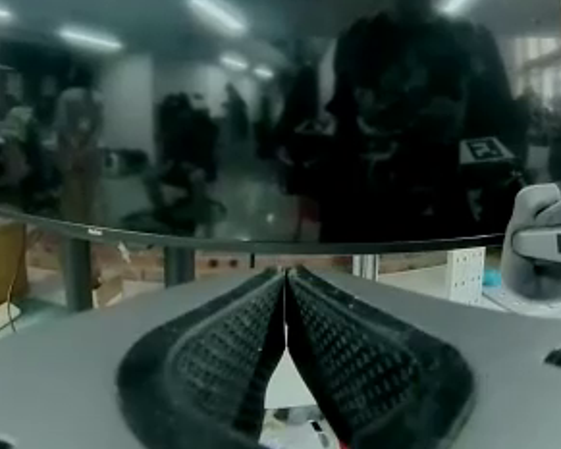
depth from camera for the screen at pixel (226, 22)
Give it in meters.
0.273 m
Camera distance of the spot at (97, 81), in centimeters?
30.6 cm
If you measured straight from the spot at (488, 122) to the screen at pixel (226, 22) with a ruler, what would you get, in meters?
0.330 m
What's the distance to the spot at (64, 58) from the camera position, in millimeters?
301 mm
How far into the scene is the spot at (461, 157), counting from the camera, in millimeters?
292 mm
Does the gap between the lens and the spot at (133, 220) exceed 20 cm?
Yes
